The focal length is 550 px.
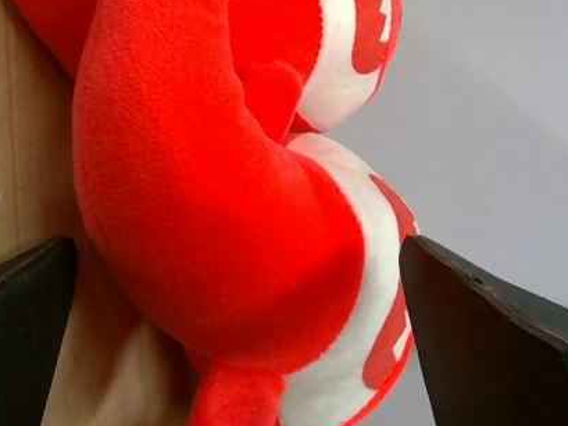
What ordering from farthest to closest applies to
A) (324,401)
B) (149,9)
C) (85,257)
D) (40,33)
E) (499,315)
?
1. (324,401)
2. (85,257)
3. (40,33)
4. (149,9)
5. (499,315)

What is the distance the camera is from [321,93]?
22.4 cm

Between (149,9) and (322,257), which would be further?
(322,257)

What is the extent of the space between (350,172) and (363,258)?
1.54 inches

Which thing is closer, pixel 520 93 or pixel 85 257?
pixel 85 257

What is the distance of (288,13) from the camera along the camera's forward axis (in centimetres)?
18.0

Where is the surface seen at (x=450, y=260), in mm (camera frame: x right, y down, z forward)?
(37, 10, 126)

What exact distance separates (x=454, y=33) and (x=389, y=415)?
424mm

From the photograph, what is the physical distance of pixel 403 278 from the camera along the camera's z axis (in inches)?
6.02

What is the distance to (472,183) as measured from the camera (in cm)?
59.7

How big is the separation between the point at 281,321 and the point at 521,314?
0.07m

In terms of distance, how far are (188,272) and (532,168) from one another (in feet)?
1.77

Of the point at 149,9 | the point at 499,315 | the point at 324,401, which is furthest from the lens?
the point at 324,401

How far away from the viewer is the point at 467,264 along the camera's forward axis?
0.412 feet

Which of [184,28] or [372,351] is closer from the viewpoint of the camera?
[184,28]

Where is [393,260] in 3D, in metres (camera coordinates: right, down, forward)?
(0.035, 0.015, 0.179)

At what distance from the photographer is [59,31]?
0.467 feet

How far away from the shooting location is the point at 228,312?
14.0 cm

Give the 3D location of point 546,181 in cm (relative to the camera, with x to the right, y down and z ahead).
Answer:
(27.8, -3.5, 59.1)

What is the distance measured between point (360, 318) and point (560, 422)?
0.09m

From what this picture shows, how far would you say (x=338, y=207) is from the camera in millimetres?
161

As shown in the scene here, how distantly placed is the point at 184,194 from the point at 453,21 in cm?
47.9

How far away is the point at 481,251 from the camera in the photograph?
2.071 feet
